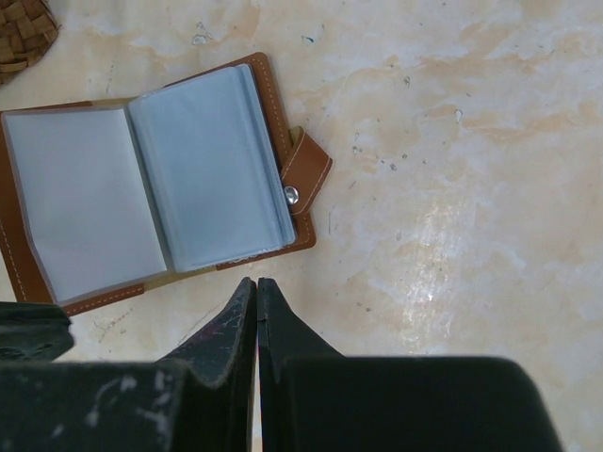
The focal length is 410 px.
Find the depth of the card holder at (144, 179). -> 0.211 metres
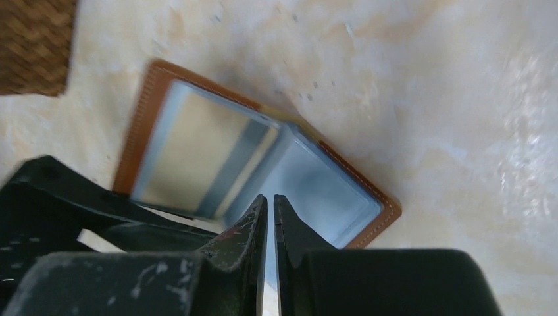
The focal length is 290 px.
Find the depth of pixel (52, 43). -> 0.234 metres
